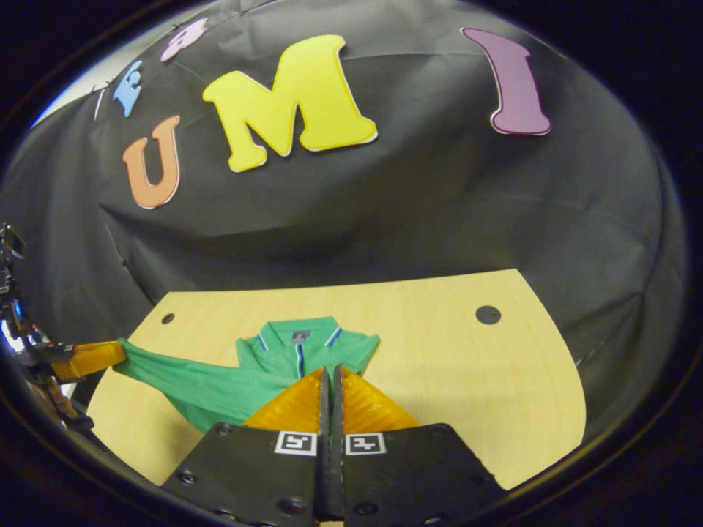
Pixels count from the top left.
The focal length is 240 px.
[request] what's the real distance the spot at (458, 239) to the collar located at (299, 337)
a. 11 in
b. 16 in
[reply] b
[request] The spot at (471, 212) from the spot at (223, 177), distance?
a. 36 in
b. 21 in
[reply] b
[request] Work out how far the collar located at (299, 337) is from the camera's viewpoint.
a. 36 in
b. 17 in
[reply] b
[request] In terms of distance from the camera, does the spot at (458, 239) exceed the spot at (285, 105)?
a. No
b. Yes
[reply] b
